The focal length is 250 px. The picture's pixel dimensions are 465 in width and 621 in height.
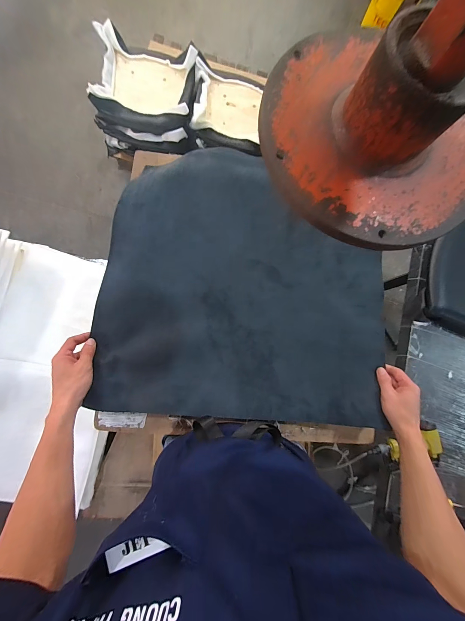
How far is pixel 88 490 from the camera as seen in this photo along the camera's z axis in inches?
44.79

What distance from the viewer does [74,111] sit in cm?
154.8

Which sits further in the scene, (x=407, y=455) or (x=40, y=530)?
(x=407, y=455)

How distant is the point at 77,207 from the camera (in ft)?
5.394

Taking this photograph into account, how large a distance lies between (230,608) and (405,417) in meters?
0.435

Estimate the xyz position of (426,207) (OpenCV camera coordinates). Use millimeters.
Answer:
(114, -61, 148)

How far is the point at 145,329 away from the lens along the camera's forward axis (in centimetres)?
50.4

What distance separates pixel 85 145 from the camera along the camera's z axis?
5.214ft

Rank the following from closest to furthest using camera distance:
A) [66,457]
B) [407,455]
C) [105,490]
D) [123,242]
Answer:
[66,457], [407,455], [123,242], [105,490]

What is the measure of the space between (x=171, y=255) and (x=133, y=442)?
1.107 m

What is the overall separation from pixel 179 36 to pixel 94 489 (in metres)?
2.896

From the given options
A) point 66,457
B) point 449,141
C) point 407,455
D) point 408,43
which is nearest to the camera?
point 408,43

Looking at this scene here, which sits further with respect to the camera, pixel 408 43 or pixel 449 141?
pixel 449 141

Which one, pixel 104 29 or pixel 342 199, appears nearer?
pixel 342 199

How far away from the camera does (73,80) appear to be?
5.084 feet

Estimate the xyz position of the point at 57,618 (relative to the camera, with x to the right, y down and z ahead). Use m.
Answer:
(-0.126, 0.220, 0.180)

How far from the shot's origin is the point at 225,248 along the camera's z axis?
0.562 m

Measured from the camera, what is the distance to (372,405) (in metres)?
0.502

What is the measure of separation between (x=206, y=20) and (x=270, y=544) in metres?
2.819

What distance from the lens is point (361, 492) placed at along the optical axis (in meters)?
1.634

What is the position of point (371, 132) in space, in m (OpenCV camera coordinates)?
(0.073, -0.094, 0.133)

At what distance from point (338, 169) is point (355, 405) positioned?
0.492 meters

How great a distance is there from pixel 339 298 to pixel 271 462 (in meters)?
0.371
